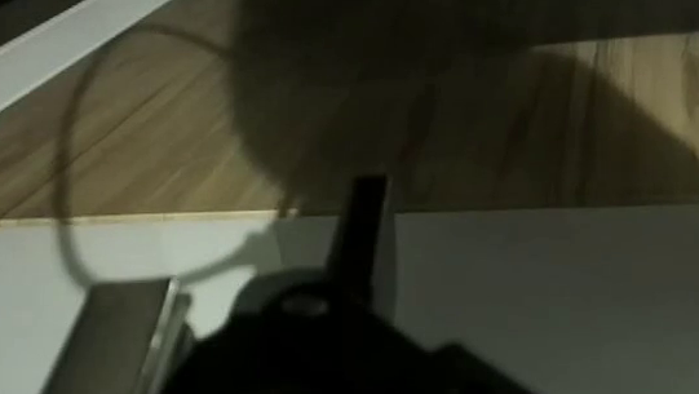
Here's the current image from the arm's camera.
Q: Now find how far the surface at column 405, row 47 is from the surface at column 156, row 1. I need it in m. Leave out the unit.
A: 0.436
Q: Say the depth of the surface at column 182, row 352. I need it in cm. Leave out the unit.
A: 11.4
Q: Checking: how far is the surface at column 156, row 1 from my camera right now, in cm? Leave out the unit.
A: 114.6
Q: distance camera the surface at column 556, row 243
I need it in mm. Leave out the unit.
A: 491
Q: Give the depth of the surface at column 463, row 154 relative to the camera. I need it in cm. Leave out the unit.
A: 60.3
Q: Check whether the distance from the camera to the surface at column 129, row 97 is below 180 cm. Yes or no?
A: Yes.
